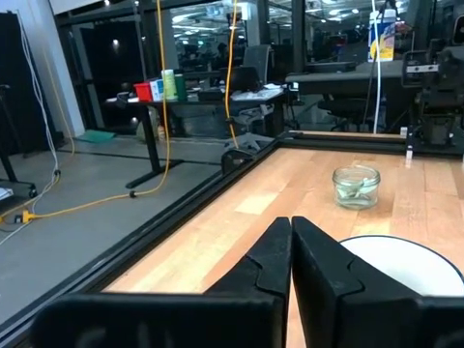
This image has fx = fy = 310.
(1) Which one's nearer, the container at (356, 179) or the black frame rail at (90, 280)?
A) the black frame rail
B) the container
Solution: A
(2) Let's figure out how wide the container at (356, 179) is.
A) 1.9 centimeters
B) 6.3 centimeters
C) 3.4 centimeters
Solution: B
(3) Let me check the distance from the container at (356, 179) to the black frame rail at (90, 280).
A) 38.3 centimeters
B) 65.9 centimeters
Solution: A
